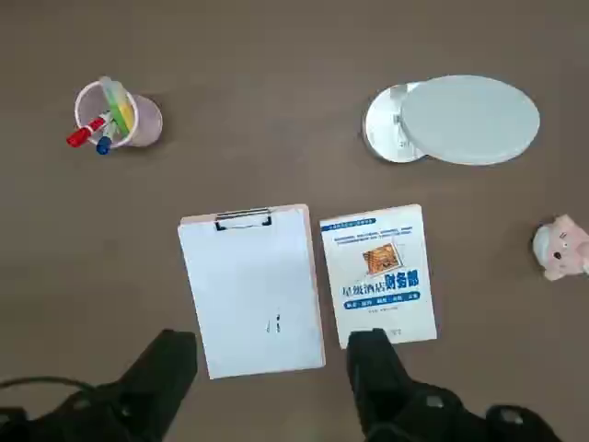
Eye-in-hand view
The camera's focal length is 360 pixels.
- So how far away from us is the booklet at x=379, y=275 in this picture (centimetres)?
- about 61.1 centimeters
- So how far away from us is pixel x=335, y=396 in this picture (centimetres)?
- about 67.6 centimeters
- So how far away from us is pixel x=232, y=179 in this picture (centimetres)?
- about 60.1 centimeters
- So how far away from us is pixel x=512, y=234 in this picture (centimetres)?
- about 60.6 centimeters
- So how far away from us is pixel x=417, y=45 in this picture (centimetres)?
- about 55.2 centimeters
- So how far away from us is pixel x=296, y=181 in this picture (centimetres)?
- about 59.9 centimeters
